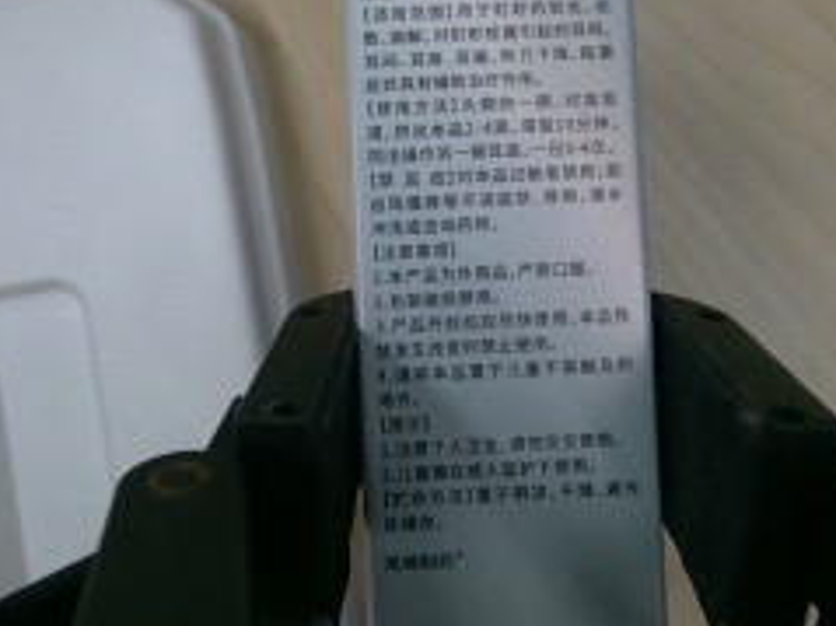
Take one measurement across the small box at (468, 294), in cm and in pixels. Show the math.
True size ≈ 2.9 cm
Edges: (354, 300), (644, 287)
Size in the image = √((644 − 354)² + (300 − 287)²) = 290 px
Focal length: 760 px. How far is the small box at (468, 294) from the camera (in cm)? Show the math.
Depth = focal length × true size / size in the image = 760 × 2.9 / 290 = 7.6 cm
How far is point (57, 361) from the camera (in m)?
0.154
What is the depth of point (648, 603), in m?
0.074
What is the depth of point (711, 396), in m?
0.071
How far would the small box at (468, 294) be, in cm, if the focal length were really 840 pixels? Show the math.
Depth = focal length × true size / size in the image = 840 × 2.9 / 290 = 8.4 cm
